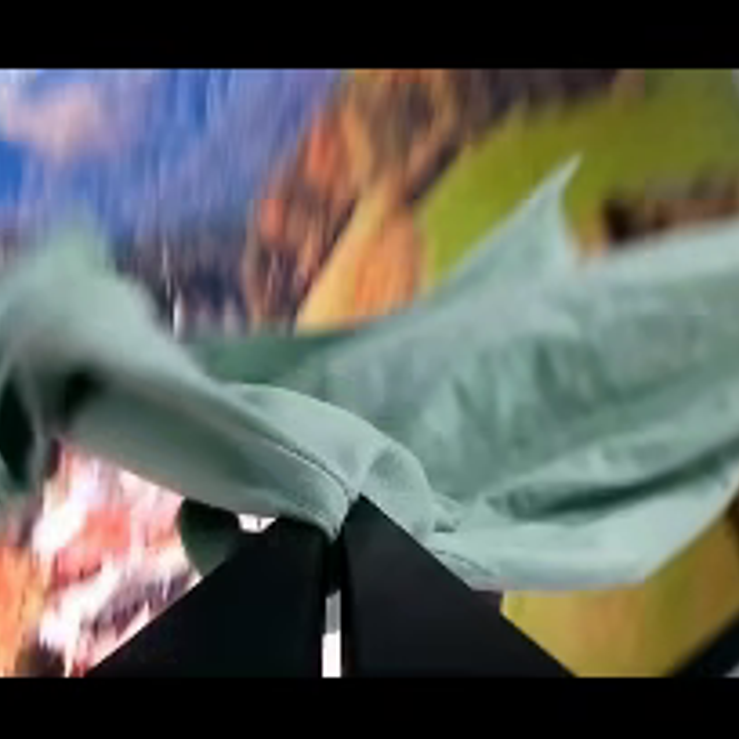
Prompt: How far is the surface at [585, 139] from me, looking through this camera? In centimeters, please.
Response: 92.6 centimeters.

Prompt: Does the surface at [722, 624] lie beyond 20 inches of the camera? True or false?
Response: True.

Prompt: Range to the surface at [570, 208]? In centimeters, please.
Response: 88.8 centimeters.

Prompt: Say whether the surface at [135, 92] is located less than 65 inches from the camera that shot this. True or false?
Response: True.

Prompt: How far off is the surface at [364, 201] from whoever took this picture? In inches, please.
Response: 30.9 inches.

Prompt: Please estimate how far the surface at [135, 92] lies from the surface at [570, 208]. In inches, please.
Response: 17.3 inches.

